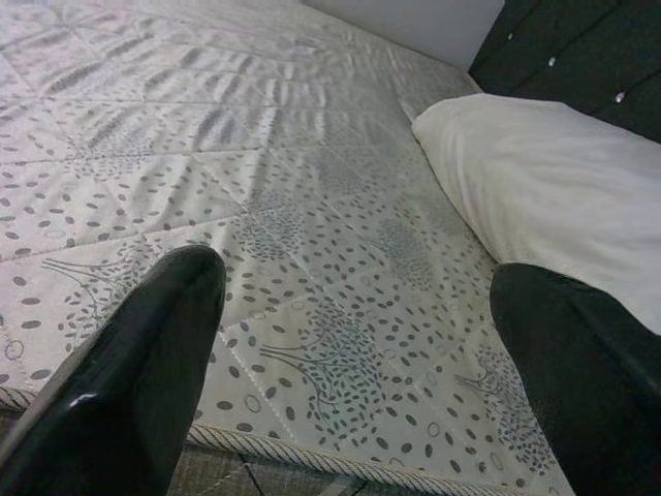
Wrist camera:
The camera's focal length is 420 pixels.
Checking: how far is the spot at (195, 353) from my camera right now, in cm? Approximately 8.4 cm.
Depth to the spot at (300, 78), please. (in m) Around 0.716 m.
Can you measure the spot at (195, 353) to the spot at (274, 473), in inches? My estimate is 6.9 in.
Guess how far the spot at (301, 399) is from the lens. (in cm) Approximately 25.6 cm.
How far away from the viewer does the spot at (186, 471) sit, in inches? I'd estimate 8.5 in.
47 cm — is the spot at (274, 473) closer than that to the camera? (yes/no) Yes.
